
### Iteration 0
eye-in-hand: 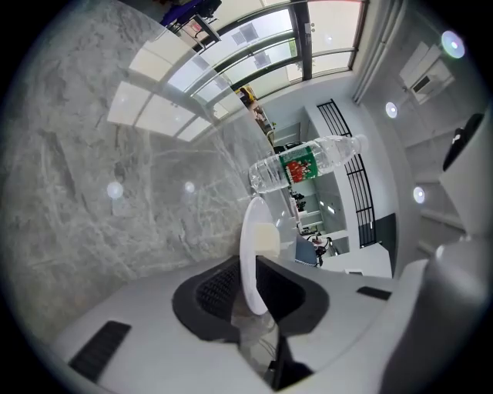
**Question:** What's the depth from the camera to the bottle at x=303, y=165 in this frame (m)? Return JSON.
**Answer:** {"answer_m": 0.19}


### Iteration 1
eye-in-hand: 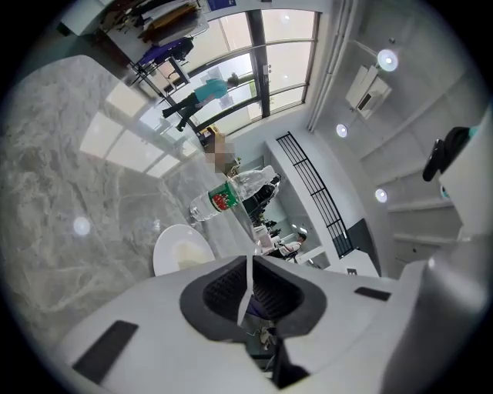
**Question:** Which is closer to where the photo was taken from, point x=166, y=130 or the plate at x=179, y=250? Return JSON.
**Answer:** {"answer": "plate at x=179, y=250"}

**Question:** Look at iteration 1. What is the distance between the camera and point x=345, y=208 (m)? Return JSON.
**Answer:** {"answer_m": 4.18}

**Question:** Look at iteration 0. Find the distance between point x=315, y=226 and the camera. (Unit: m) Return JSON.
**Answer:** {"answer_m": 5.42}

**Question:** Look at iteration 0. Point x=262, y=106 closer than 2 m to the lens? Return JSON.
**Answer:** {"answer": false}

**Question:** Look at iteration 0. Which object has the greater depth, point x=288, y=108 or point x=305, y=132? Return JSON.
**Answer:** {"answer": "point x=305, y=132"}

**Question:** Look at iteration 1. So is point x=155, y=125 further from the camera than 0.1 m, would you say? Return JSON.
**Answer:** {"answer": true}

